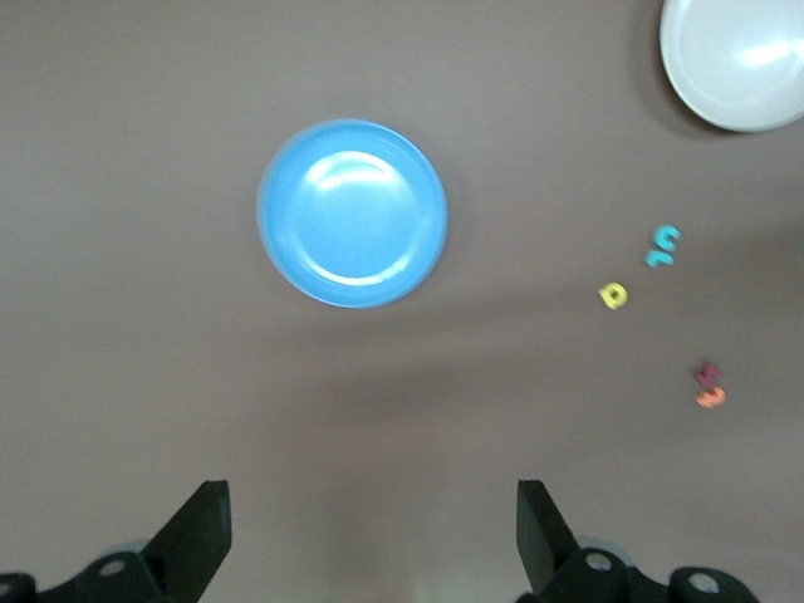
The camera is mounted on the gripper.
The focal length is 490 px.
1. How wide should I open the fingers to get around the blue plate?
Approx. 202 millimetres.
